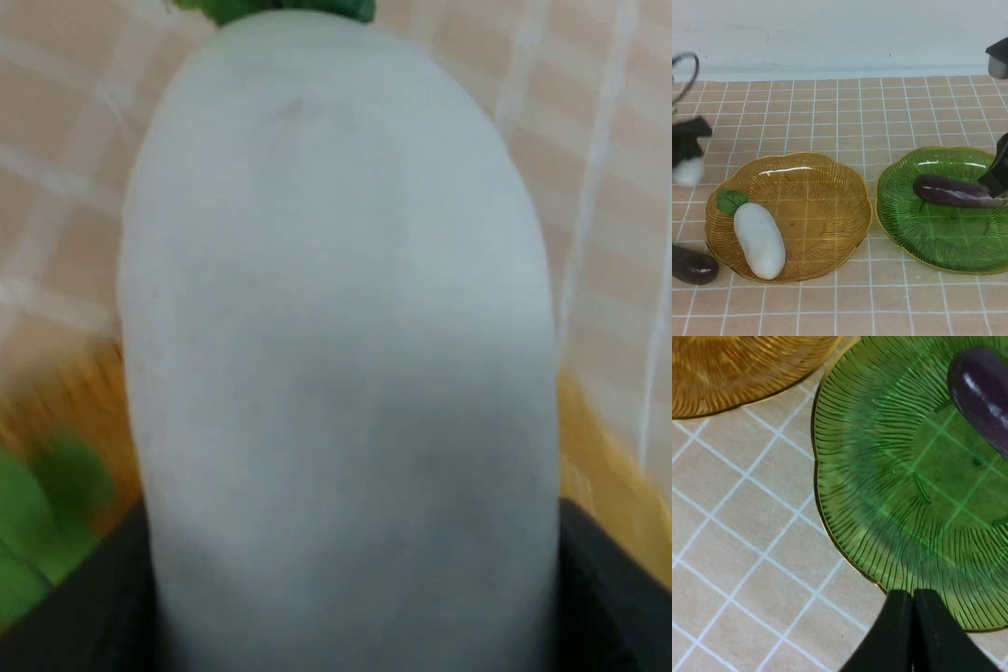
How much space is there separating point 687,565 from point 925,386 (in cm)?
22.3

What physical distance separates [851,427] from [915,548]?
0.103m

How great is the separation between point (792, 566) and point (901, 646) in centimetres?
24.4

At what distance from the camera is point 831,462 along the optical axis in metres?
0.307

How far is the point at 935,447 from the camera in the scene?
1.063ft

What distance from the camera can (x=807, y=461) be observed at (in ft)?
1.079

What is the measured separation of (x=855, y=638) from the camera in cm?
31.5

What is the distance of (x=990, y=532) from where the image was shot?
31.4 cm

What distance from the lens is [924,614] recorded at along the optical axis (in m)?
0.096

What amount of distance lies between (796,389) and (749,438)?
5.2cm

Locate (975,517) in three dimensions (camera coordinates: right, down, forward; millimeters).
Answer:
(104, 11, 317)

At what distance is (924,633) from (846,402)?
0.809 ft

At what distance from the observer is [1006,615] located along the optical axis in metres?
0.284

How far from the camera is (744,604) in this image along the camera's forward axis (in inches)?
12.68

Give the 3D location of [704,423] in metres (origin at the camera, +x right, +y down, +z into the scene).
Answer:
(-0.100, -0.060, 0.336)

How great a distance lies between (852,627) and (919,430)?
0.159 metres

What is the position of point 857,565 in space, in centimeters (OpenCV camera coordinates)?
(1.2, 4.1, 28.4)

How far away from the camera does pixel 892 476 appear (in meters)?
0.323
